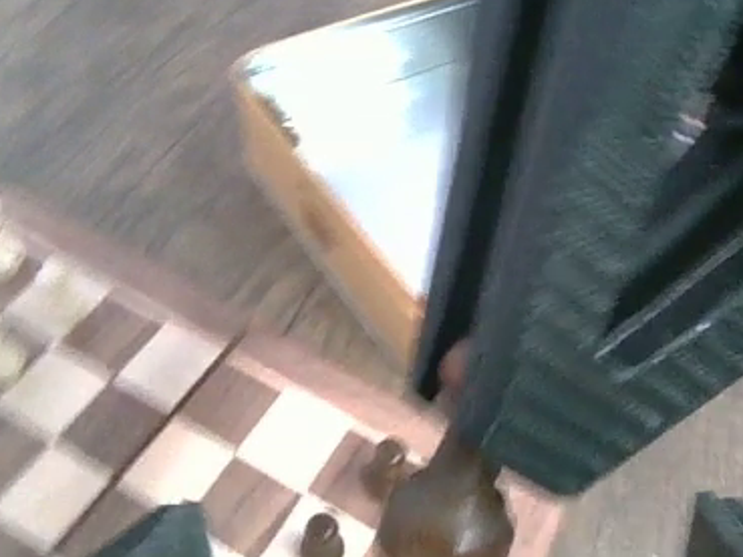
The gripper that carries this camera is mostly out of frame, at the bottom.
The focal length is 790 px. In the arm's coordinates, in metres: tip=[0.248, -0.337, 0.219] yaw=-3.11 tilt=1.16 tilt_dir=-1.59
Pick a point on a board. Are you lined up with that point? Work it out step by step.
Board: pixel (147, 405)
Going straight down, the gripper lands at: (450, 549)
Offset right in the image: about -0.096 m
Offset up in the image: about 0.120 m
Image right, in the arm's axes = (cos(yaw), sin(yaw)) = (cos(-3.11), sin(-3.11)) = (-1.000, -0.032)
Image up, in the arm's axes = (-sin(yaw), cos(yaw)) = (0.032, -1.000)
Move = offset right * image right + offset up * image up = -0.096 * (-1.000, -0.032) + 0.120 * (0.032, -1.000) = (0.100, -0.117) m
Goal = tip + move = (0.248, -0.337) + (0.100, -0.117) = (0.348, -0.454) m
Length of the move = sqrt(0.100^2 + (-0.117)^2) = 0.154 m
Lined up (within 0.02 m)? 0.154 >= 0.02, so no
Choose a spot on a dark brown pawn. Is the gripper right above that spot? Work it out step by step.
Dark brown pawn: pixel (385, 461)
Going straight down, the gripper lands at: (450, 549)
Offset right in the image: about -0.005 m
Offset up in the image: about 0.092 m
Image right, in the arm's axes = (cos(yaw), sin(yaw)) = (cos(-3.11), sin(-3.11)) = (-1.000, -0.032)
Image up, in the arm's axes = (-sin(yaw), cos(yaw)) = (0.032, -1.000)
Move = offset right * image right + offset up * image up = -0.005 * (-1.000, -0.032) + 0.092 * (0.032, -1.000) = (0.008, -0.092) m
Goal = tip + move = (0.248, -0.337) + (0.008, -0.092) = (0.256, -0.429) m
Length of the move = sqrt(0.008^2 + (-0.092)^2) = 0.092 m
Lined up (within 0.02 m)? 0.092 >= 0.02, so no
